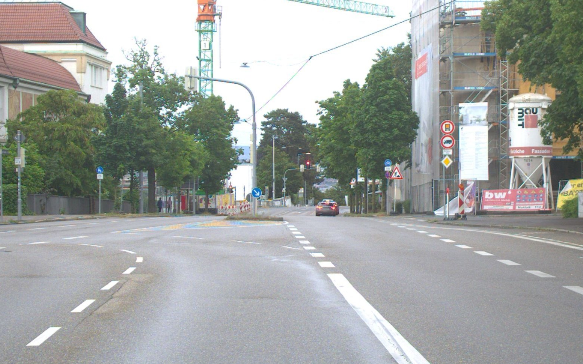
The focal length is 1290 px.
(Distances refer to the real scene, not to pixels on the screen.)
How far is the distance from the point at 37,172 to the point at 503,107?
27745 millimetres

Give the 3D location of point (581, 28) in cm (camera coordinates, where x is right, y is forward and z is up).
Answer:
(906, 4032, 477)

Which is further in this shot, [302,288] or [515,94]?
[515,94]

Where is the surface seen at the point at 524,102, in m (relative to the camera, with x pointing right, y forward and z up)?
(12.86, 71.27, 4.35)

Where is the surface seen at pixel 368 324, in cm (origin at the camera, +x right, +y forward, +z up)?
(81, 1358, -149)

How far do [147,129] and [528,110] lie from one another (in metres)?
23.2

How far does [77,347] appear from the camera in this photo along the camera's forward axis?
459 inches

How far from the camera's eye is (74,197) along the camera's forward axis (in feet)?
256

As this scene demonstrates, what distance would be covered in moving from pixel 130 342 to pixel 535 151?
60.9 m

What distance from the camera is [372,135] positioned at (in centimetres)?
7763

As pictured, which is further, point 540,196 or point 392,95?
point 392,95

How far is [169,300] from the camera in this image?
15.9m

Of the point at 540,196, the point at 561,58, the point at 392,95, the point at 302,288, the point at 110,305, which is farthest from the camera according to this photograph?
the point at 392,95

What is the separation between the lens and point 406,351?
11627mm

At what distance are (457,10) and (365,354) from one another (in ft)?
224

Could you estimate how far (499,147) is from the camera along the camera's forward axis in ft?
235

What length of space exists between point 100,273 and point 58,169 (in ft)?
194

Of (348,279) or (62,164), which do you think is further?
(62,164)

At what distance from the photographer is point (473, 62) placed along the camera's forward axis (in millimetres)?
77631

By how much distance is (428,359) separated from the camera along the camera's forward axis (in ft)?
35.8

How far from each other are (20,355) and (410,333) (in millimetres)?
3910

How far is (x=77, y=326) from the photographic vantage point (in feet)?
42.8

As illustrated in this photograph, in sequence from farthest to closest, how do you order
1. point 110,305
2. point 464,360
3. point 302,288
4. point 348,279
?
1. point 348,279
2. point 302,288
3. point 110,305
4. point 464,360
